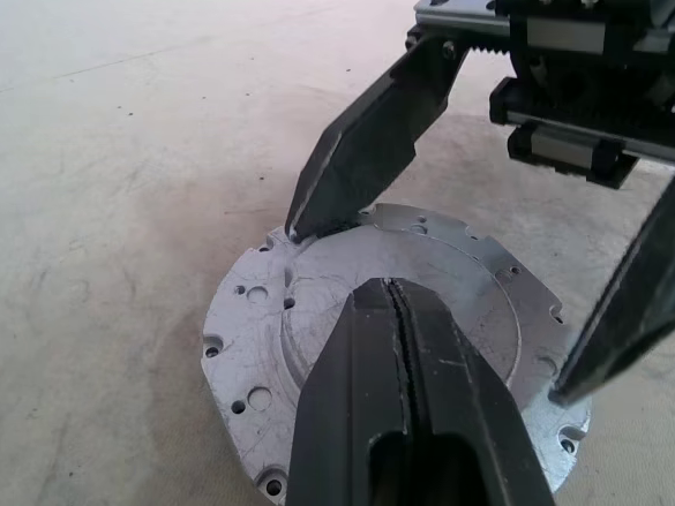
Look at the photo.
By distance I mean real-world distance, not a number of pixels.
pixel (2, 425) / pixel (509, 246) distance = 0.160m
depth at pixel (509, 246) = 0.163m
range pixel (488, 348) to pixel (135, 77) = 0.215m
